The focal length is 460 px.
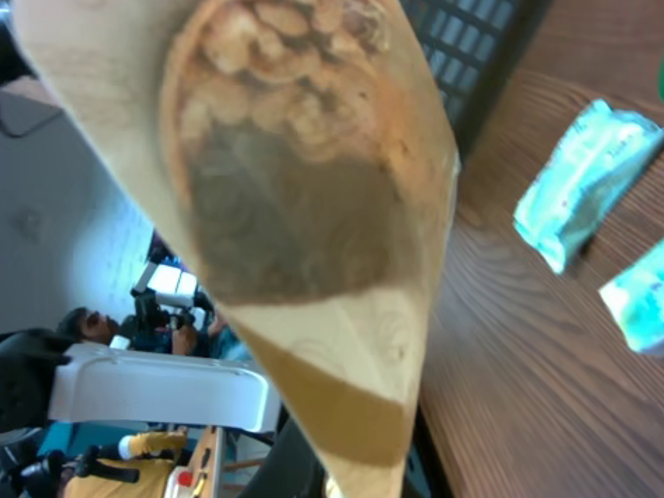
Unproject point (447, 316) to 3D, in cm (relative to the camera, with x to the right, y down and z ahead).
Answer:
(13.0, 7.6, 51.1)

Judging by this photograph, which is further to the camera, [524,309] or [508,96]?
[508,96]

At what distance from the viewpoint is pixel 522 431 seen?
0.364 meters

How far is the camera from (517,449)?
36.3cm

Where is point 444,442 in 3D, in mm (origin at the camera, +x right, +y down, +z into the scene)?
(112, 192, 449)

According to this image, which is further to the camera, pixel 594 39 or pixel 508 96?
pixel 508 96

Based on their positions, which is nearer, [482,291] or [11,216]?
[482,291]

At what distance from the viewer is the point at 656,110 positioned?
0.335 m

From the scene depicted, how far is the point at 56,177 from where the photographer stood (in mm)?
3030

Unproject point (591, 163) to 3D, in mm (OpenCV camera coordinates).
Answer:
(200, -66, 345)

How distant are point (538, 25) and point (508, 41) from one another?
36mm

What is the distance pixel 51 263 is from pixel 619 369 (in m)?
3.567

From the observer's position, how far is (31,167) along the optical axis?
296.9 centimetres

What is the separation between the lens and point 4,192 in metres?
2.958

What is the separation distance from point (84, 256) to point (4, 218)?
0.530m

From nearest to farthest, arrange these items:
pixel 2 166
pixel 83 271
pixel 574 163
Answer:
pixel 574 163 → pixel 2 166 → pixel 83 271

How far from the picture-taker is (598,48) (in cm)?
40.8

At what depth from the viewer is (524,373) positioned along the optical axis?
38.0 centimetres

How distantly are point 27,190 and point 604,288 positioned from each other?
3491 millimetres

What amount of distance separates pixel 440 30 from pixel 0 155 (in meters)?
3.300

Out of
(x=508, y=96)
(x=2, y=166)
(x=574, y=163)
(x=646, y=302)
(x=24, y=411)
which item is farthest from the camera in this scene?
(x=2, y=166)

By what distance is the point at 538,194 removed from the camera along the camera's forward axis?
0.379 meters

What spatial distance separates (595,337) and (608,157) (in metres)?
0.133
